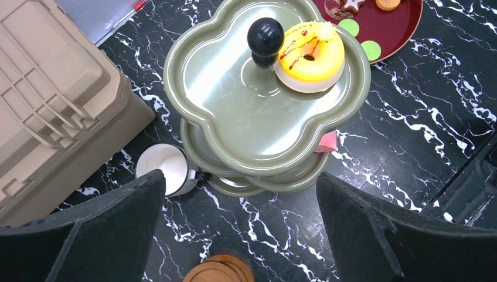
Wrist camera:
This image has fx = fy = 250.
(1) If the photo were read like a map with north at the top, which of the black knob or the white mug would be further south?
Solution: the white mug
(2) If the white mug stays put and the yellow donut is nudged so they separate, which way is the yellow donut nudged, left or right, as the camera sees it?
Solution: right
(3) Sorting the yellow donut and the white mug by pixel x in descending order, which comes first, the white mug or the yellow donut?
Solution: the yellow donut
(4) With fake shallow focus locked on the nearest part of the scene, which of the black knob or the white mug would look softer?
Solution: the white mug
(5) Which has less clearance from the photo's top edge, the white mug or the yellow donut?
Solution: the yellow donut
